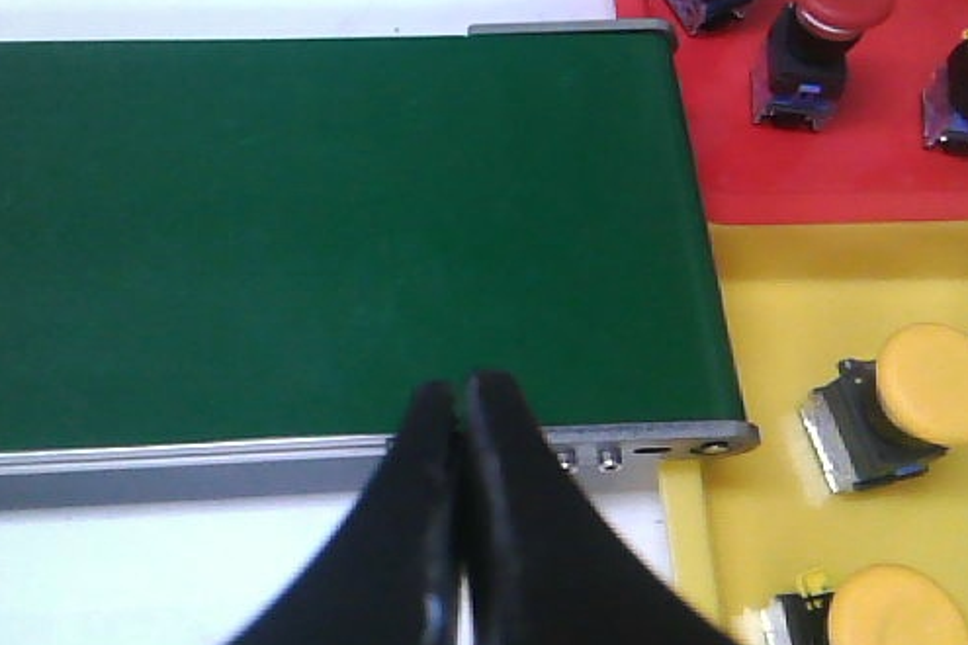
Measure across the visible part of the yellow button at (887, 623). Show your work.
Real span: about 3.6 cm
Edges: (828, 623), (965, 623)
Span in pixels = 965 - 828 = 137 px
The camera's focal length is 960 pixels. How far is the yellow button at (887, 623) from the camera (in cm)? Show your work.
Distance = focal length * real span / span in pixels = 960 * 3.6 / 137 = 25.2 cm
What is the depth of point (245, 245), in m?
0.317
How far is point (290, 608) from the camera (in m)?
0.069
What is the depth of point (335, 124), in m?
0.340
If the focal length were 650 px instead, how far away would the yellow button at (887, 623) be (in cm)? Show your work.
Distance = focal length * real span / span in pixels = 650 * 3.6 / 137 = 17.1 cm
